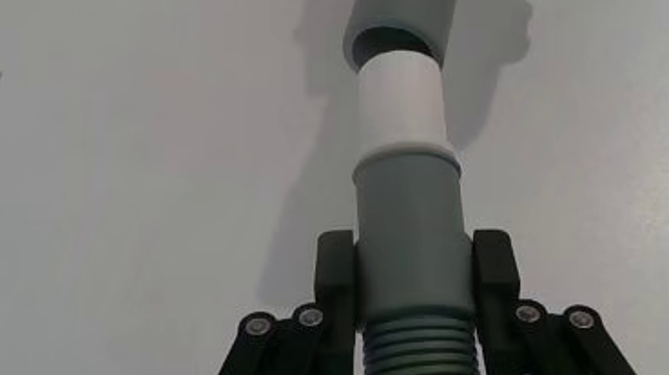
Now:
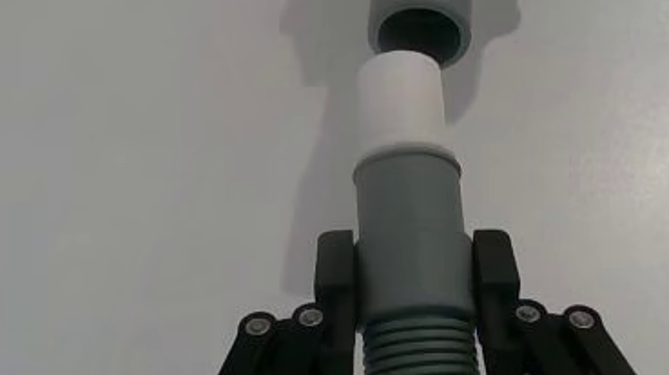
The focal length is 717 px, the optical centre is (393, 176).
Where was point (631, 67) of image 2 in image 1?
out of view
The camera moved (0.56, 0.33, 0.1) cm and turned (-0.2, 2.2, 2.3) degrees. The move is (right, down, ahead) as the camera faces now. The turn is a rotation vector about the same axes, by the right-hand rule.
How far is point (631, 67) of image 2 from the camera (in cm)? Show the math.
Same point in image 1: out of view, so can't triangulate
Estimated depth: about 30.0 cm
